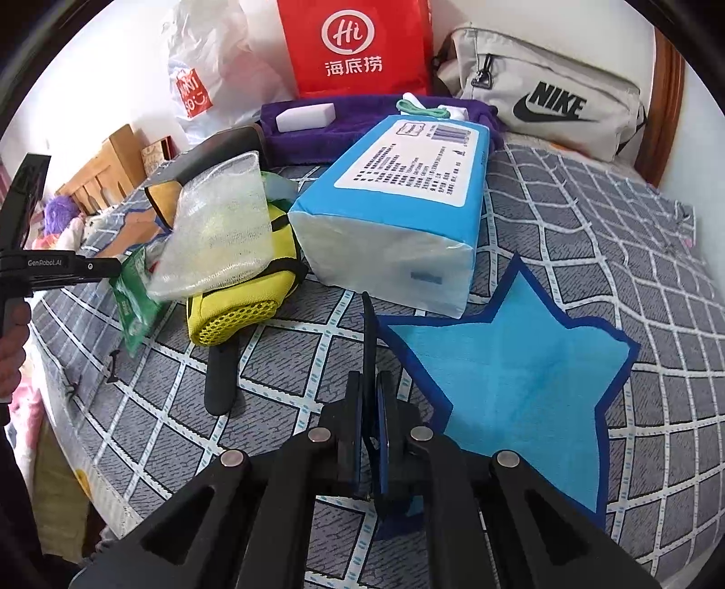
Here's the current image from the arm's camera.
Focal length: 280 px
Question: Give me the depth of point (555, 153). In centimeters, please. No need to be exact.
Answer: Roughly 28 centimeters.

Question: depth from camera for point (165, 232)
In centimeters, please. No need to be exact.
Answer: Roughly 24 centimeters.

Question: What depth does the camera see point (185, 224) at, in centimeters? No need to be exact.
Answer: 15 centimeters or so.

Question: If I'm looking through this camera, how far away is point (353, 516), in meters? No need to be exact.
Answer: Roughly 0.09 meters from the viewpoint.

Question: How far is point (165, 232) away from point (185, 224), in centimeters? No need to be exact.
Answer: Just about 14 centimeters.

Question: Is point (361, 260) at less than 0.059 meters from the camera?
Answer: No

